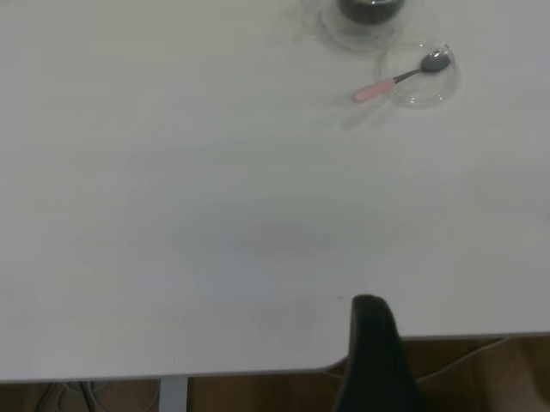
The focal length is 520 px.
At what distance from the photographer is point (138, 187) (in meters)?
0.520

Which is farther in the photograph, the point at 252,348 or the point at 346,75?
the point at 346,75

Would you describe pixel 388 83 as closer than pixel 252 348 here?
No

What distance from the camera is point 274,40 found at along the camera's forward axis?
597 mm

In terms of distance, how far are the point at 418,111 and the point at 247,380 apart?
841mm

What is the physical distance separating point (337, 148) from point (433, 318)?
19.1 cm

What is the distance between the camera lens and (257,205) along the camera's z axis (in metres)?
0.511

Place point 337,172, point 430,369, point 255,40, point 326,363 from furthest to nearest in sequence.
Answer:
point 430,369 → point 255,40 → point 337,172 → point 326,363

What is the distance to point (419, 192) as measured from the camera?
0.515 meters

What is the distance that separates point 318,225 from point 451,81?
0.728 feet

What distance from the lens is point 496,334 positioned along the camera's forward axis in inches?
18.08

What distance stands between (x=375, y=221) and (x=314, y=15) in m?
0.267

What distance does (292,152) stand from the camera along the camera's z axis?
536 millimetres

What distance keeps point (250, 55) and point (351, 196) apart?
20.4 centimetres

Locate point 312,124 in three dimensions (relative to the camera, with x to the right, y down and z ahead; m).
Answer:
(0.033, -0.092, 0.550)

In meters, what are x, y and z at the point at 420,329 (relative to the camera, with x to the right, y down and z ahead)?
(0.122, 0.102, 0.461)

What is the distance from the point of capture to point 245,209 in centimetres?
50.9

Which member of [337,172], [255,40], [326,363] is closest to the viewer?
[326,363]

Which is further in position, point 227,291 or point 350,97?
point 350,97

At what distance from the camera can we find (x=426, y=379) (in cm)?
120.6

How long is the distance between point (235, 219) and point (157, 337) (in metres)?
0.129

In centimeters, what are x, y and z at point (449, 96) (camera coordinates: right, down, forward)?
(17.8, -12.3, 56.1)

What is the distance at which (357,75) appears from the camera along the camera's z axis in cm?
57.5
